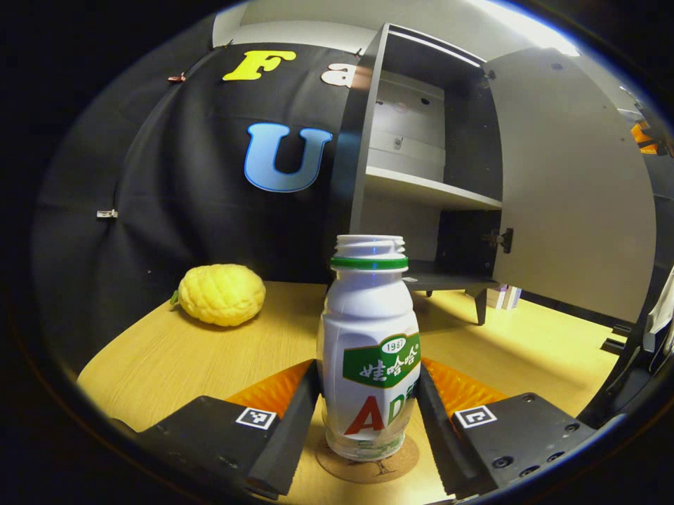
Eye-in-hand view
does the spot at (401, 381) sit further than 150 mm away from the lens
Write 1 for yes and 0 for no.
0

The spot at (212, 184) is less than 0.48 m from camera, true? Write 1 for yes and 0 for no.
0

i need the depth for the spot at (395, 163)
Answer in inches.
That's 25.7 in.

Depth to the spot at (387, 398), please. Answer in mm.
Estimated at 84 mm.

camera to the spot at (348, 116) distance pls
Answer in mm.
496 mm, roughly.

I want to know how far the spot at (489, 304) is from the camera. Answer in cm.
Looks like 62.0 cm.

